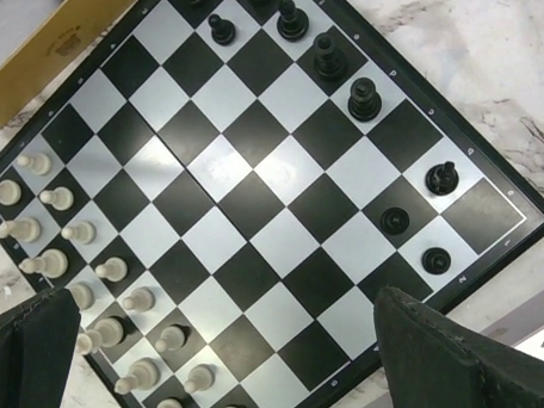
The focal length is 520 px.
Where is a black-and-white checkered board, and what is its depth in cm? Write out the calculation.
Location: (222, 168)
Opposite edges: (112, 29), (377, 359)
Apparent size = √((377 − 112)² + (359 − 29)²) = 423 px
Physical size ≈ 27.6 cm
Distance from the camera = focal length × physical size / apparent size = 520 × 27.6 / 423 = 33.9 cm
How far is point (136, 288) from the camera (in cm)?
34.6
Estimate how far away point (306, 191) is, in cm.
31.7
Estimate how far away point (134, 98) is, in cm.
34.7
